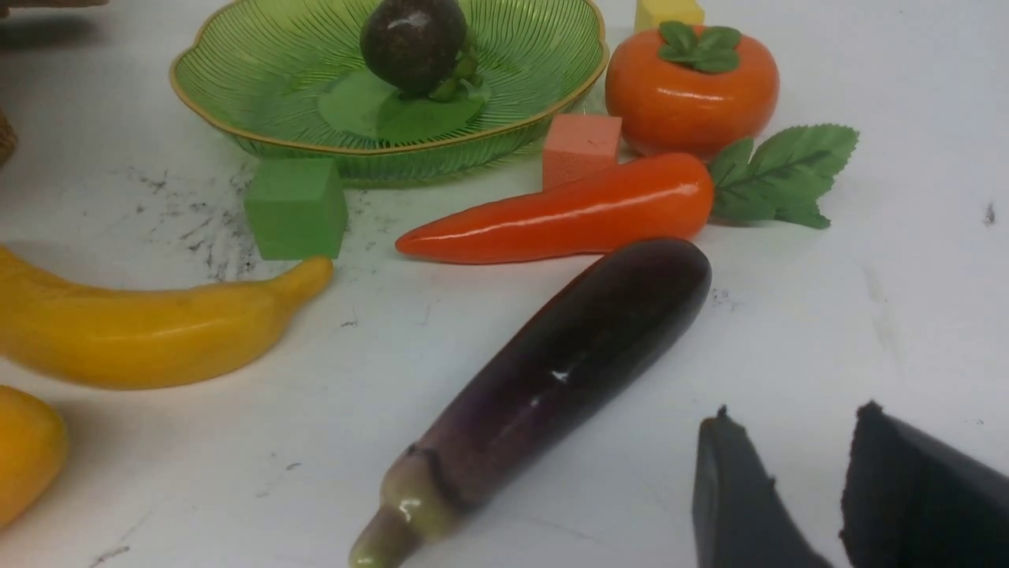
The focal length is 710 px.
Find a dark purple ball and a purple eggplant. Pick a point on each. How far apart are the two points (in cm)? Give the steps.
Dark purple ball: at (412, 39), depth ≈ 39.2 cm
Purple eggplant: at (552, 370), depth ≈ 23.8 cm
Offset in the image plane ≈ 17.9 cm
Depth offset = 39.2 − 23.8 = 15.4 cm
Straight-line distance = √(offset in the image plane² + depth offset²) = √(17.9² + 15.4²) = 23.6 cm
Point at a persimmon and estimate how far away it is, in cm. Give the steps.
Pixel: (690, 87)
Edges: (605, 82), (776, 100)
Apparent size = √((776 − 605)² + (100 − 82)²) = 172 px
Actual size ≈ 8.4 cm
Distance = focal length × actual size ÷ apparent size = 710 × 8.4 ÷ 172 = 34.7 cm
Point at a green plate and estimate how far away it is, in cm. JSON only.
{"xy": [259, 103], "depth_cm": 42.5}
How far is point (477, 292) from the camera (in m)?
0.320
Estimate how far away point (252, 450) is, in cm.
26.1
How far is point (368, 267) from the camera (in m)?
0.333
